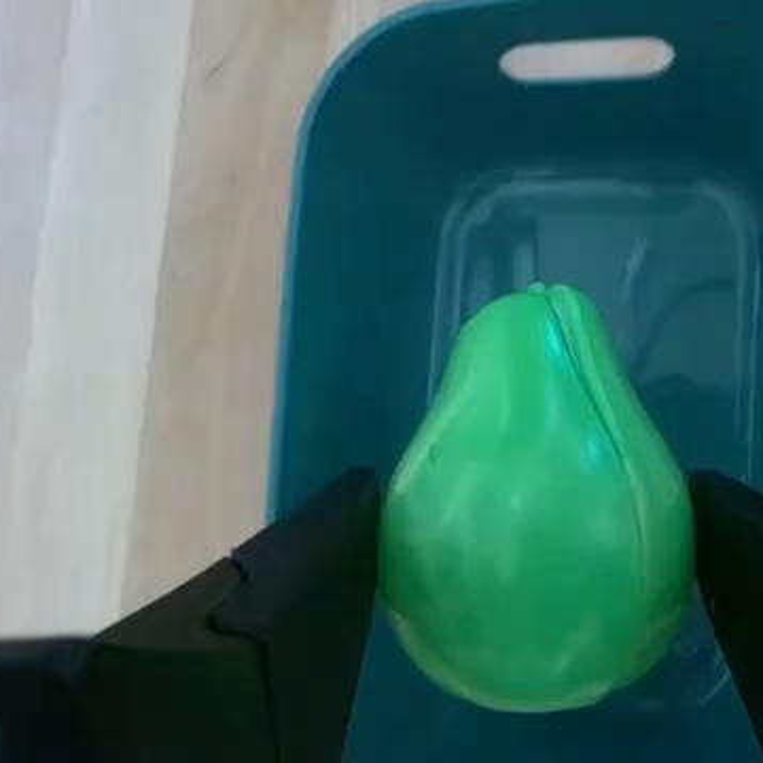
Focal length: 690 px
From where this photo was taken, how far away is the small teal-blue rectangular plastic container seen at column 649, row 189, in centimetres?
16.5 centimetres
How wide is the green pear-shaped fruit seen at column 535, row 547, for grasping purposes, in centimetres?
4.5 centimetres
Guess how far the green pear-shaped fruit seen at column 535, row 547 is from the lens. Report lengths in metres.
0.090 metres
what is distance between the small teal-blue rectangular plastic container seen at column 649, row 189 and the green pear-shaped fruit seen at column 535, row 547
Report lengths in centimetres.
10.7 centimetres
